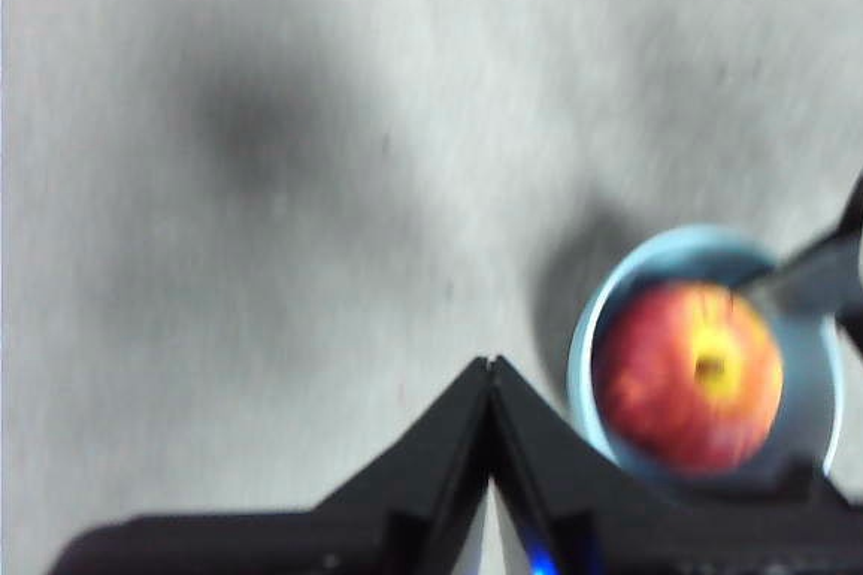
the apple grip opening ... 0.072 m
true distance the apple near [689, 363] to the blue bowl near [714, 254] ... 0.054 m
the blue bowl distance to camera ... 0.293 m
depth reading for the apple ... 0.264 m
